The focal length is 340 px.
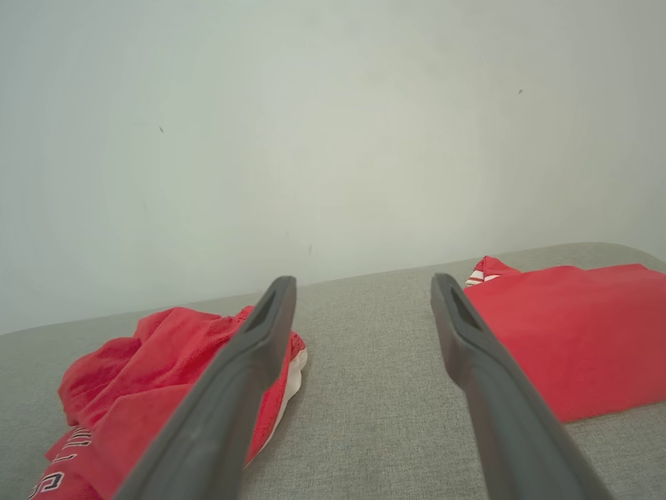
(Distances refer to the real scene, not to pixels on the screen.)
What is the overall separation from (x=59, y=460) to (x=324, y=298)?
0.919 ft

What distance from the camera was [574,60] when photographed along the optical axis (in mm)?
486

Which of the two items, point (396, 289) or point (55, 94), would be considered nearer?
point (396, 289)

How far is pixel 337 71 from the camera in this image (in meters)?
0.54

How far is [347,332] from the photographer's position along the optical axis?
0.34 m

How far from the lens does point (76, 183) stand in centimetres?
64.9

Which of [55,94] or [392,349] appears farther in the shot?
[55,94]

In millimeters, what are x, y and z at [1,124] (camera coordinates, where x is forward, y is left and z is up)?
(630, 560, 211)

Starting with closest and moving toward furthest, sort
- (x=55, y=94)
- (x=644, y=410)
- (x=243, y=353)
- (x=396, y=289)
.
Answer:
(x=243, y=353) → (x=644, y=410) → (x=396, y=289) → (x=55, y=94)

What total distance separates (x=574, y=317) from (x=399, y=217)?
0.38 metres

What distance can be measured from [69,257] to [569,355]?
0.82 meters

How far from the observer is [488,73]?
20.11 inches

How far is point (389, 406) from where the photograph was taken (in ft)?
0.79

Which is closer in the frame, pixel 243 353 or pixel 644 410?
pixel 243 353

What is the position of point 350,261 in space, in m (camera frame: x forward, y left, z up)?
(0.635, -0.033, -0.021)

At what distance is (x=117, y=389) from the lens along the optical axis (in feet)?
0.70

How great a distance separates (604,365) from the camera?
0.20 m

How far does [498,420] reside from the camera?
5.9 centimetres

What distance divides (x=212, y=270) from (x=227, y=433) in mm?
643

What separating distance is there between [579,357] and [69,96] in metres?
0.78

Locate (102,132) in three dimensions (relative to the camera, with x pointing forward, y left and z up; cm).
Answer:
(61.5, 37.9, 19.3)

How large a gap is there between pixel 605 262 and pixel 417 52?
399mm

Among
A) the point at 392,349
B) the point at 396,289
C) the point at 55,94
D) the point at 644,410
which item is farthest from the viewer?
the point at 55,94
